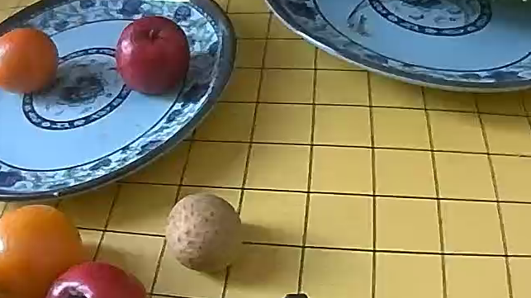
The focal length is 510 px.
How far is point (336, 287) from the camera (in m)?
0.153
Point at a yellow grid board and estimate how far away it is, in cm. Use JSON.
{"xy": [493, 247], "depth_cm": 14.9}
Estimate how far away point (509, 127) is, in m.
0.178
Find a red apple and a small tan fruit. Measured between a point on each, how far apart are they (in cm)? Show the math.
Red apple: pixel (154, 45), depth ≈ 19.8 cm
Small tan fruit: pixel (204, 232), depth ≈ 15.1 cm
Difference in the image plane ≈ 7.1 cm
Depth difference = 19.8 − 15.1 = 4.7 cm
Distance = √(difference in the image plane² + depth difference²) = √(7.1² + 4.7²) = 8.5 cm
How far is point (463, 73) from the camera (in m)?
0.192
